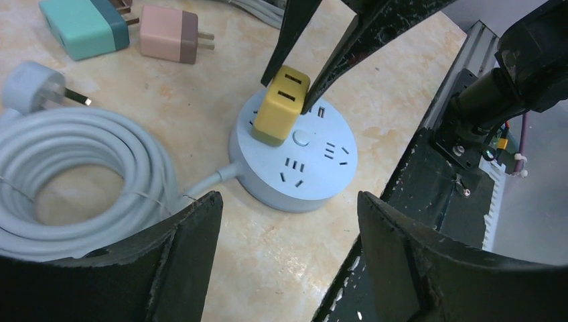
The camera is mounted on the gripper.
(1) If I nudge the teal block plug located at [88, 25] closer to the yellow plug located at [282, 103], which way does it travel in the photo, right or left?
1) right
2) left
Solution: 1) right
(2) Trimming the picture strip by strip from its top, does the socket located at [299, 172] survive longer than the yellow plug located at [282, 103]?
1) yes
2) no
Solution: 1) yes
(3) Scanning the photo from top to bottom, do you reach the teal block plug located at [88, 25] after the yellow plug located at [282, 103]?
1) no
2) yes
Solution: 1) no
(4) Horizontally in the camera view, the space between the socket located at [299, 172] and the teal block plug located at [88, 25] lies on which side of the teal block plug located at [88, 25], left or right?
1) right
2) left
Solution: 1) right
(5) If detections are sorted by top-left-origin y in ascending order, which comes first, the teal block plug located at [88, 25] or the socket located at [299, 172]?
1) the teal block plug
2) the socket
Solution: 1) the teal block plug
